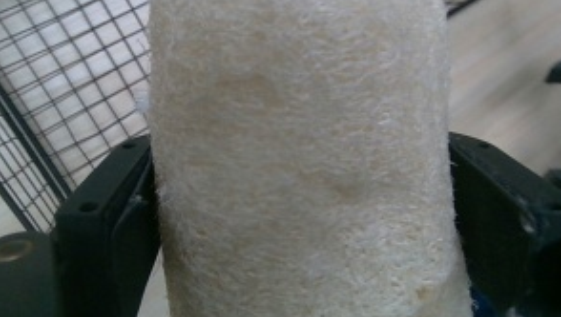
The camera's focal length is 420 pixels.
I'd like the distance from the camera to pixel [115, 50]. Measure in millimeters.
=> About 231 mm.
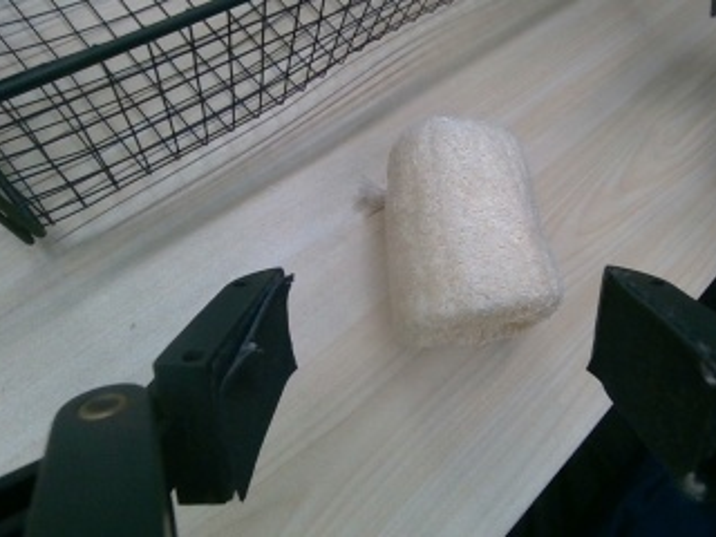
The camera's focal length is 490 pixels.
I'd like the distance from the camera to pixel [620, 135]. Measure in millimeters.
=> About 272 mm.
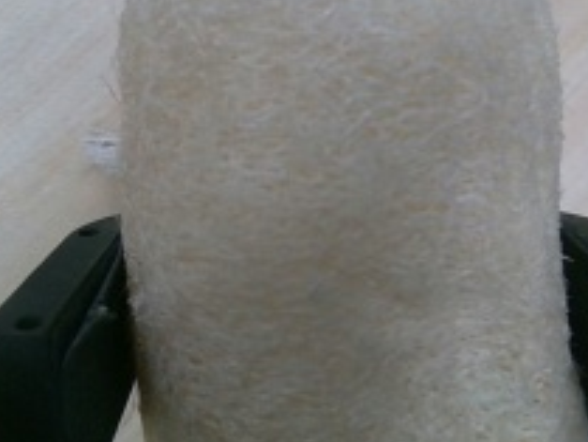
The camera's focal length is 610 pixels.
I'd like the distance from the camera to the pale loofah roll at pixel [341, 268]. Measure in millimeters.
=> About 68 mm.
